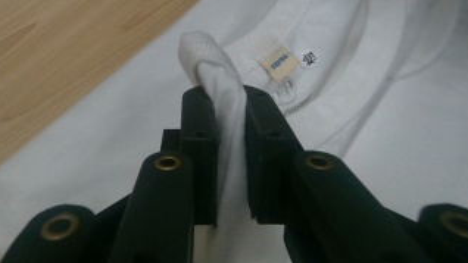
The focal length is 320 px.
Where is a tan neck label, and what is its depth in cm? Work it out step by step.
Pixel: (280, 63)
Opposite edges: (270, 72), (291, 54)
Size in pixels = √((291 - 270)² + (72 - 54)²) = 28 px
Real size ≈ 1.5 cm
Depth = focal length × real size / size in pixels = 320 × 1.5 / 28 = 17.1 cm
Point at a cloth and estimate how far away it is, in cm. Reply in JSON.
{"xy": [373, 31], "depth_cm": 16.5}
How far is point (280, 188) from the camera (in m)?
0.077
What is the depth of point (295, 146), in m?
0.077
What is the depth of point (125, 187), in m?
0.155
